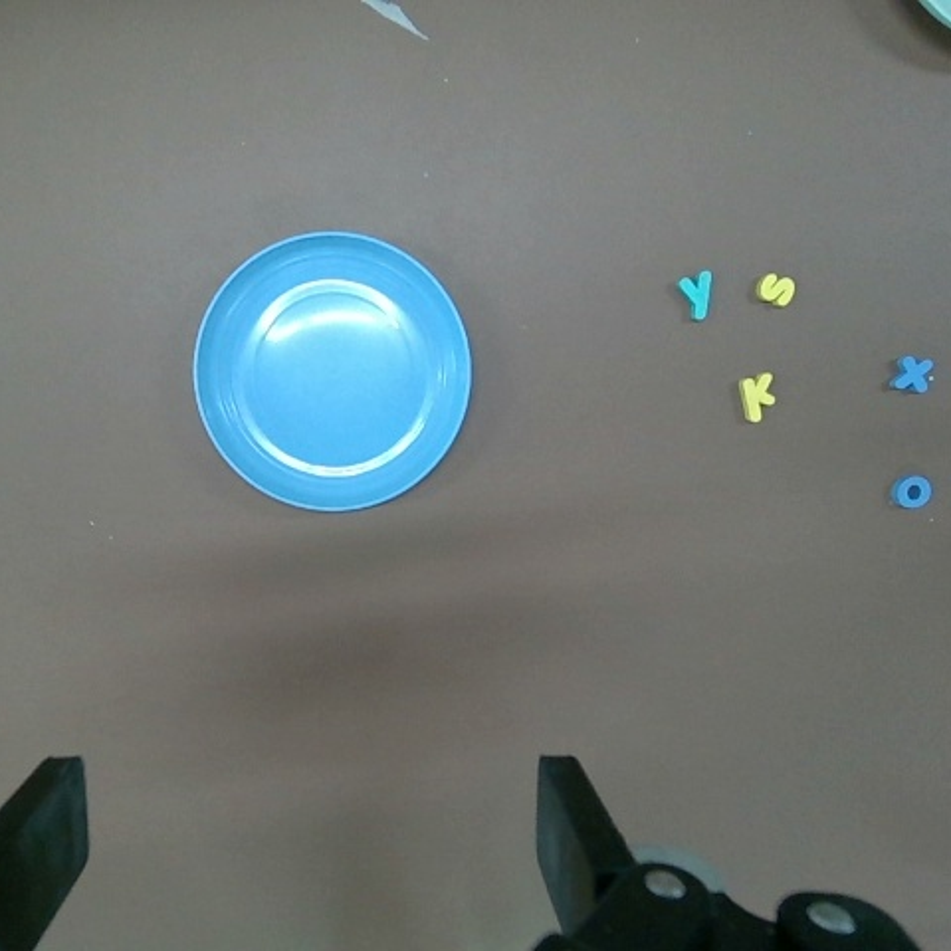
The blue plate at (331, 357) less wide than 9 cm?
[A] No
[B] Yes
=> [A]
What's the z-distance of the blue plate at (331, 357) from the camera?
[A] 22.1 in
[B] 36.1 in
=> [A]
